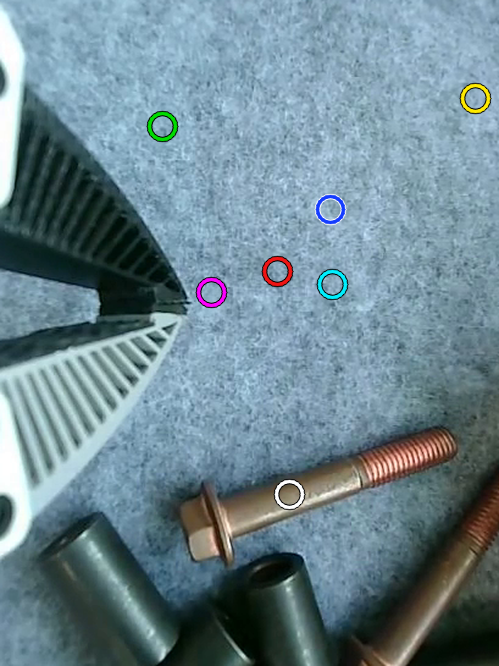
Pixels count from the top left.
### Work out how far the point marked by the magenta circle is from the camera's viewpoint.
13.4 centimetres or so.

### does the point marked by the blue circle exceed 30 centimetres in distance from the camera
no

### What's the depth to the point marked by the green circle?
The point marked by the green circle sits about 13.4 centimetres away.

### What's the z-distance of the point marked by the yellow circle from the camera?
Roughly 14.2 centimetres from the viewpoint.

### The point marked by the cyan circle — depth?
I'd estimate 13.8 centimetres.

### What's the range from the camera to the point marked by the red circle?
The camera is 13.7 centimetres from the point marked by the red circle.

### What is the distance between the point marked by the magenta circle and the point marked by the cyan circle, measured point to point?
Around 3.0 centimetres.

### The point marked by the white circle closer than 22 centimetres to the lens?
yes

